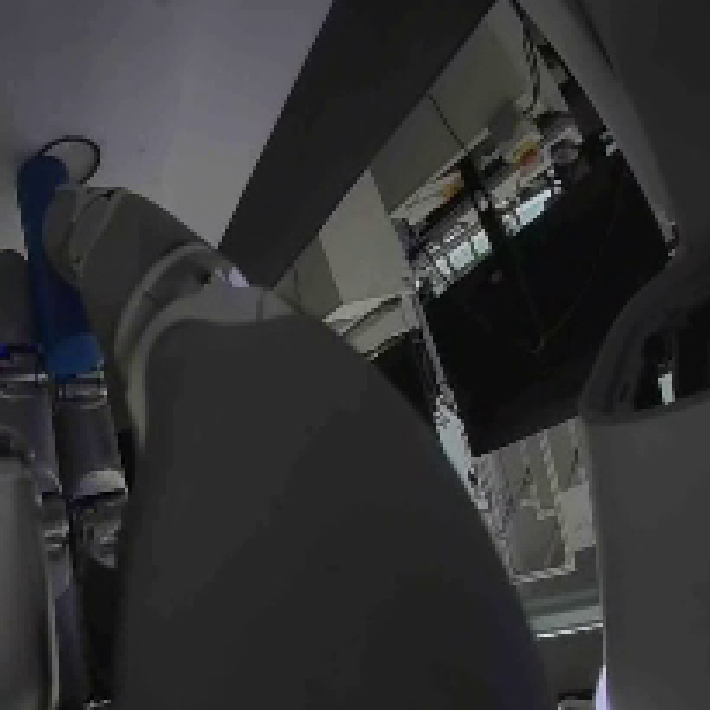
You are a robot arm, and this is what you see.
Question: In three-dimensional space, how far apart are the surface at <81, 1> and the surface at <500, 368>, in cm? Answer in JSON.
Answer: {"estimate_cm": 113}

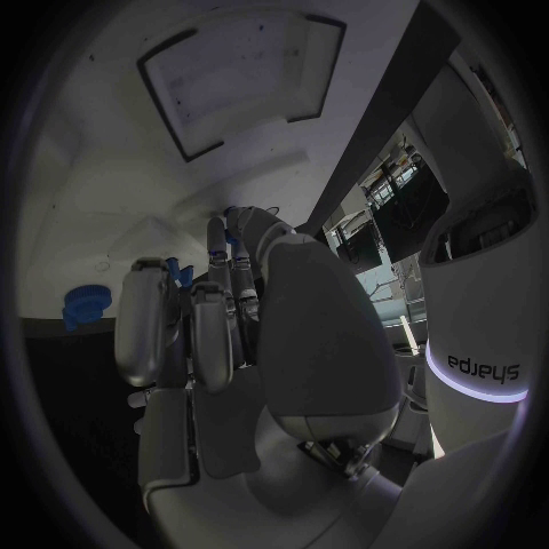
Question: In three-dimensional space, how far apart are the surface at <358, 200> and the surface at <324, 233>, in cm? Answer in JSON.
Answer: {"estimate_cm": 48}

